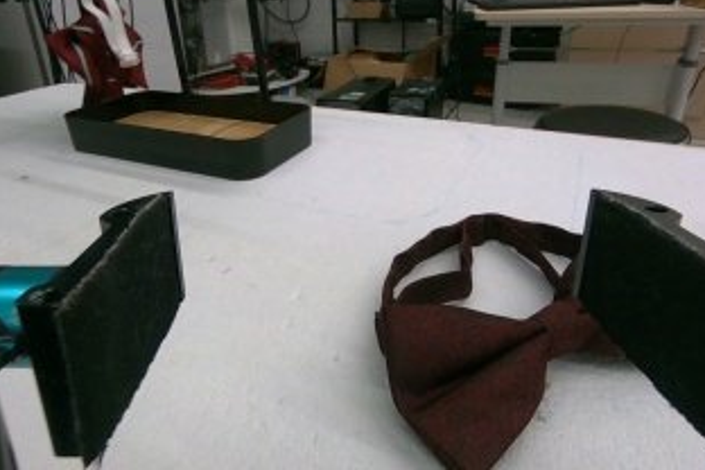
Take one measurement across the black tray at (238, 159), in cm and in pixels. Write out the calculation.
Real span ≈ 20.3 cm
Opposite edges: (68, 129), (309, 140)
Span in the image = √((309 - 68)² + (140 - 129)²) = 241 px
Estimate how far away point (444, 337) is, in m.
0.159
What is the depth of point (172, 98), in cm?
47.1
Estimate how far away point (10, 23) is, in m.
2.043
